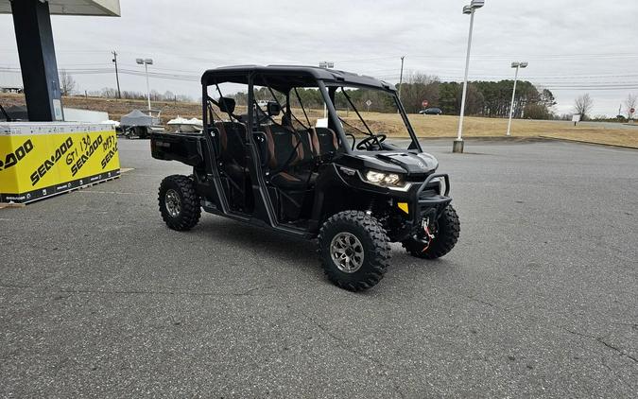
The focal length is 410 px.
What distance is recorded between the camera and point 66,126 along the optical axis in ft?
25.6

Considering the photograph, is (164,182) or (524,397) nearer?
(524,397)

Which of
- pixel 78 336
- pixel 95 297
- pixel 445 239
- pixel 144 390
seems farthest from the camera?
pixel 445 239

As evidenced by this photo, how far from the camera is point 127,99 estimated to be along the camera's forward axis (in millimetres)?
68000

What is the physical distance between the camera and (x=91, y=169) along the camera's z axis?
8.57 m

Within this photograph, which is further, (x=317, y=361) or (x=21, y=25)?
(x=21, y=25)

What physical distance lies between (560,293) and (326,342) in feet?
8.07

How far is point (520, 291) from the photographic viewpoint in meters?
3.90

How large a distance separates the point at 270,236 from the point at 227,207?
777 millimetres

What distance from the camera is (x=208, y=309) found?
3.29 metres

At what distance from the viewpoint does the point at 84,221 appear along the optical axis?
5828 mm

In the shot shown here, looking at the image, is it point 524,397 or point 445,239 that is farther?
point 445,239

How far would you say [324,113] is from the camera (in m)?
4.39

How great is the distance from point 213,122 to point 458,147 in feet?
56.3

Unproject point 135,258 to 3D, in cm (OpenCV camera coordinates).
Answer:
(-198, 64, 439)

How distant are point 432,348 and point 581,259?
3.13m

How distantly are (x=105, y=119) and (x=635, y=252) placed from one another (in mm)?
33690

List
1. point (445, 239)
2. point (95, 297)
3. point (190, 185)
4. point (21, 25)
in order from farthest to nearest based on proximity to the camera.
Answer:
point (21, 25) → point (190, 185) → point (445, 239) → point (95, 297)

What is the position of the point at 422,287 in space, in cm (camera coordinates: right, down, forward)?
(99, 85, 390)

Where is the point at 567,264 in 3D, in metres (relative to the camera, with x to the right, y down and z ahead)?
(2.88, 0.75, 4.71)

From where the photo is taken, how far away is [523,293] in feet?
12.6

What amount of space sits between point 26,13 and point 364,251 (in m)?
10.6

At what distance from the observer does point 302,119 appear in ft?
15.9
